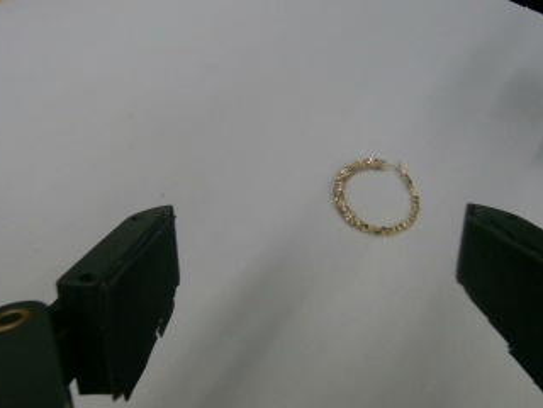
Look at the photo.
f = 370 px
> Is the point at 162,55 or is the point at 384,381 the farther one from the camera?
The point at 162,55
> Is the point at 202,335 or is the point at 138,77 the farther one from the camera?
The point at 138,77
> Is the point at 214,262 or is the point at 209,118 the farther one from the camera?
The point at 209,118
